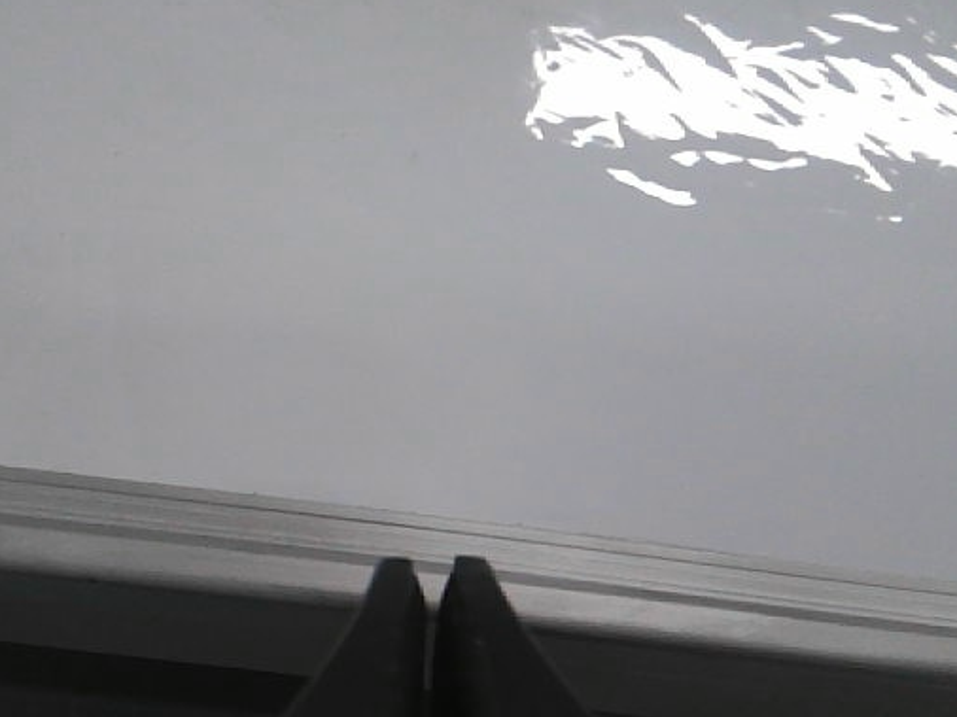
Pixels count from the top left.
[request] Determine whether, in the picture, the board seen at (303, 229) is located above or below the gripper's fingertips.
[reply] above
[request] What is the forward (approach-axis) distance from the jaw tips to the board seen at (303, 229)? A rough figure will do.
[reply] 11 cm
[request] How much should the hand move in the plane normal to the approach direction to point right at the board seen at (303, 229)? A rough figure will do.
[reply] left: 3 cm, then up: 3 cm
